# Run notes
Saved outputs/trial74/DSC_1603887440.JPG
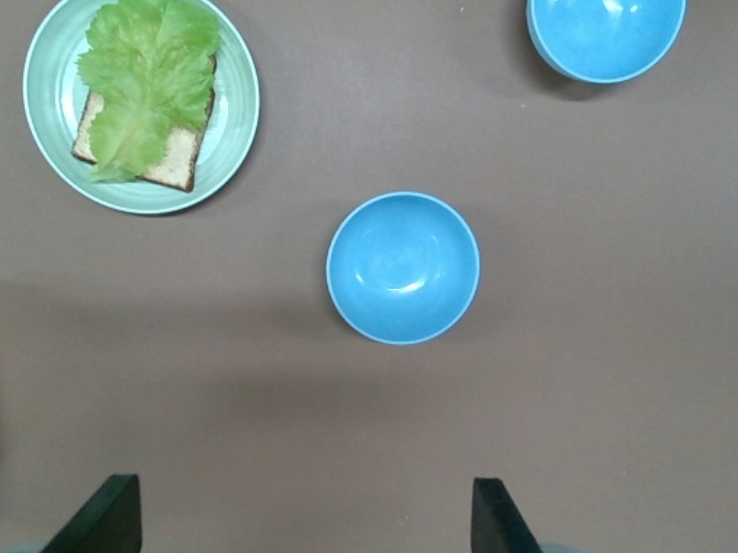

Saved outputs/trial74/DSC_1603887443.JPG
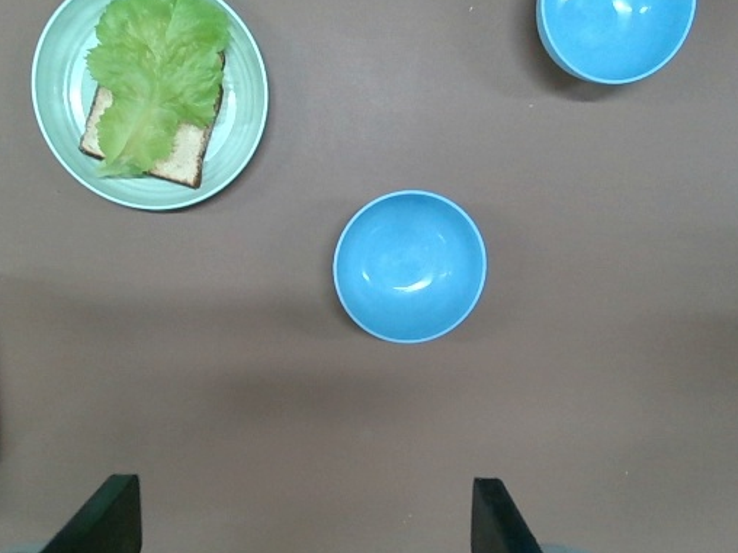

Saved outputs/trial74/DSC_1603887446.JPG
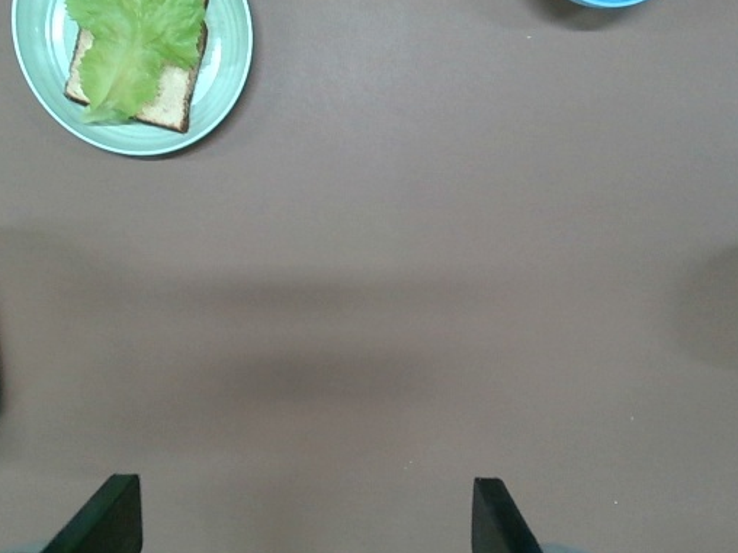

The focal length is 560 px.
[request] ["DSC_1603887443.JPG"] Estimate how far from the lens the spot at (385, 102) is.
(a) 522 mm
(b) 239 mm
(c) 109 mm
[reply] (a) 522 mm
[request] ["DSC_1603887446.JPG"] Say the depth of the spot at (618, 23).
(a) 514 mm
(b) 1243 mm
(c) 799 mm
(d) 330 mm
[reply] (a) 514 mm
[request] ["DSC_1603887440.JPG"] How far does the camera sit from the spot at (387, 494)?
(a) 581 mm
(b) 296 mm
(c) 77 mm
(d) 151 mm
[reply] (a) 581 mm
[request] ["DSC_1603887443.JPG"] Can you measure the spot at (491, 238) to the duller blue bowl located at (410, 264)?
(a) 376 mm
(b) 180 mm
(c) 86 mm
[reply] (c) 86 mm
